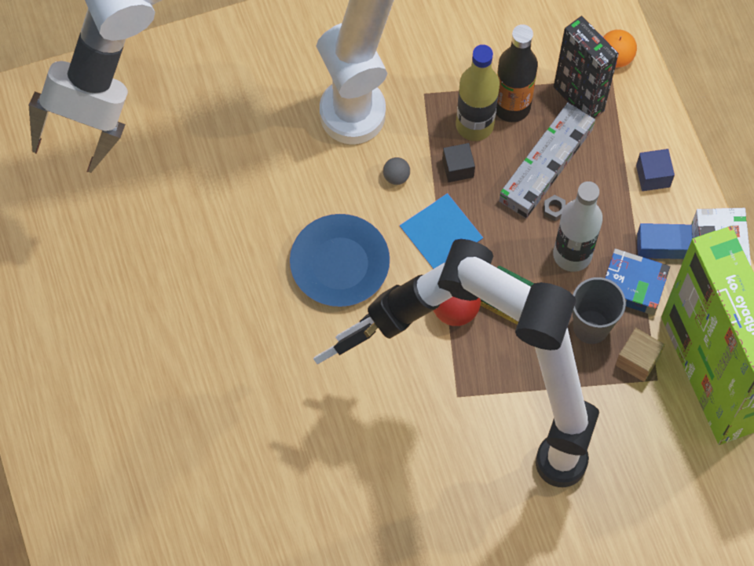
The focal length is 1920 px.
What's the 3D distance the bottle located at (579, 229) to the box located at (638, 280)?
Roughly 0.16 m.
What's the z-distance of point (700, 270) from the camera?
Depth: 2.62 m.
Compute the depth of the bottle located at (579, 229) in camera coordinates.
Looks like 2.78 m.
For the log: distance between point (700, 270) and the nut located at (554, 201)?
Just about 0.39 m.
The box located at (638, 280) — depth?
It's roughly 2.88 m from the lens.
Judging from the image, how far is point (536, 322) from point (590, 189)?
roughly 0.49 m
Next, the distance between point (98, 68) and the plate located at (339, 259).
About 0.52 m.
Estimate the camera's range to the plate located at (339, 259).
It's about 2.92 m away.
